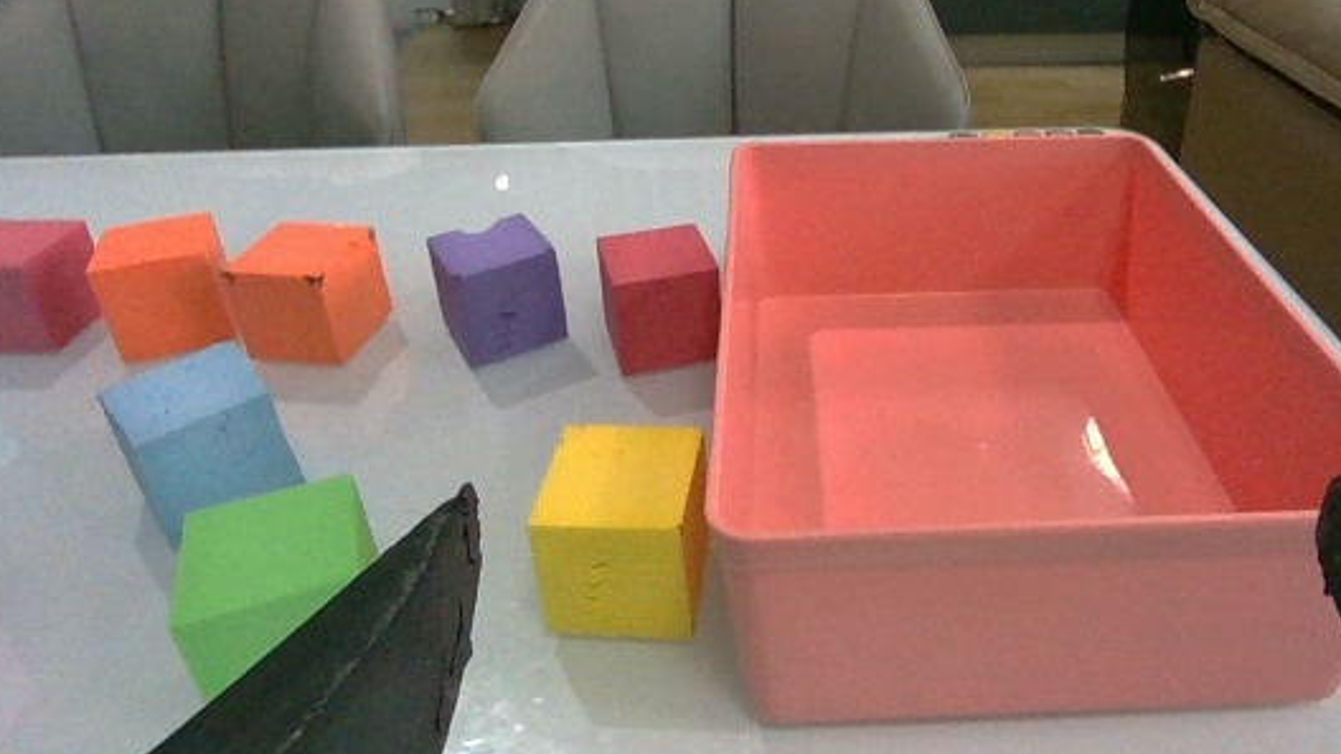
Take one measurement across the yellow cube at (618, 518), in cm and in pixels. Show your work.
Physical size ≈ 8.6 cm
Edge pixels: (618, 425), (618, 638)
Size in the image = 638 − 425 = 213 px
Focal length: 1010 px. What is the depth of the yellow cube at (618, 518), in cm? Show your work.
Depth = focal length × physical size ÷ size in the image = 1010 × 8.6 ÷ 213 = 40.8 cm
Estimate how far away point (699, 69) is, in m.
1.09
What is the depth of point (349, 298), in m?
0.59
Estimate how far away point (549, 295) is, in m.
0.59
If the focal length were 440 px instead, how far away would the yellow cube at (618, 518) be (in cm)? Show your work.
Depth = focal length × physical size ÷ size in the image = 440 × 8.6 ÷ 213 = 17.8 cm
